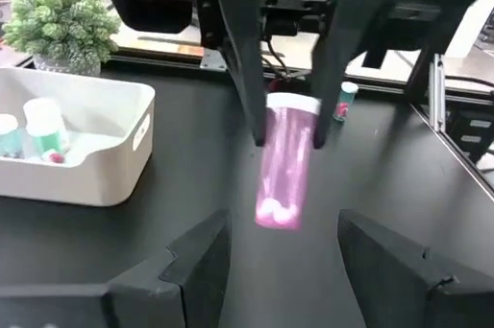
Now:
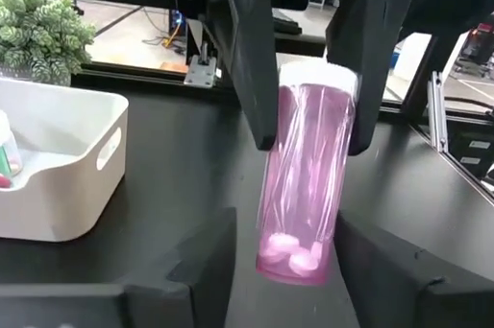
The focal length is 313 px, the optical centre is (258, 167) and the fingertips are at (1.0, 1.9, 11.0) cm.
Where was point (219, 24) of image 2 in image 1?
[230, 55]
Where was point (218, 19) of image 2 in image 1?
[229, 52]
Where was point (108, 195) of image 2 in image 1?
[140, 169]
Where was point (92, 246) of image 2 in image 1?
[131, 210]
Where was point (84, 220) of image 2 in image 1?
[123, 189]
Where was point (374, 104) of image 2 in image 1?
[330, 117]
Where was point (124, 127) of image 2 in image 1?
[152, 112]
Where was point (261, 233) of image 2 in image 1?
[257, 200]
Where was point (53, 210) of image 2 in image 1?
[101, 183]
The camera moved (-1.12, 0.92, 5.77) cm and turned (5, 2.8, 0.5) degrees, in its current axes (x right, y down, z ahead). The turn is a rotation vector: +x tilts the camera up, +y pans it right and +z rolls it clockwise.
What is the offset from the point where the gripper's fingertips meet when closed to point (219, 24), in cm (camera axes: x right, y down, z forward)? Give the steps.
Match in image 1: (230, 55)
Lens distortion: small
Without the rotation = (230, 55) rotated by (-5, -2.8, -0.5) degrees = (215, 85)
Shift in y = 85 - 24 = 61 px
Pixels from centre = 85 - 167 = -82 px
Depth = (focal length * move down - pixels from centre * move ahead) / shift = (313 * 0.92 - (-82) * 5.77) / 61 = (287.96 - (-473.14)) / 61 = 761.1 / 61 = 12.5 cm
Right of the camera = (x - centre x) * depth / focal length = (219 - 258) * 12.5 / 313 = -1.6 cm
Down from the camera = (y - centre y) * depth / focal length = (24 - 167) * 12.5 / 313 = -5.7 cm
From the fingertips = (right, down, depth) - fingertips = (-1.6, -5.7, 12.5) - (1.0, 1.9, 11.0) = (-2.6, -7.6, 1.5) cm
Between the fingers? no
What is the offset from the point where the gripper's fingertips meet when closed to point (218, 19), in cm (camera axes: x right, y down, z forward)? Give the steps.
Match in image 1: (229, 52)
Lens distortion: small
Without the rotation = (229, 52) rotated by (-5, -2.8, -0.5) degrees = (214, 82)
Shift in y = 82 - 19 = 63 px
Pixels from centre = 82 - 167 = -85 px
Depth = (focal length * move down - pixels from centre * move ahead) / shift = (313 * 0.92 - (-85) * 5.77) / 63 = (287.96 - (-490.45)) / 63 = 778.41 / 63 = 12.4 cm
Right of the camera = (x - centre x) * depth / focal length = (218 - 258) * 12.4 / 313 = -1.6 cm
Down from the camera = (y - centre y) * depth / focal length = (19 - 167) * 12.4 / 313 = -5.9 cm
From the fingertips = (right, down, depth) - fingertips = (-1.6, -5.9, 12.4) - (1.0, 1.9, 11.0) = (-2.6, -7.8, 1.4) cm
Between the fingers? no
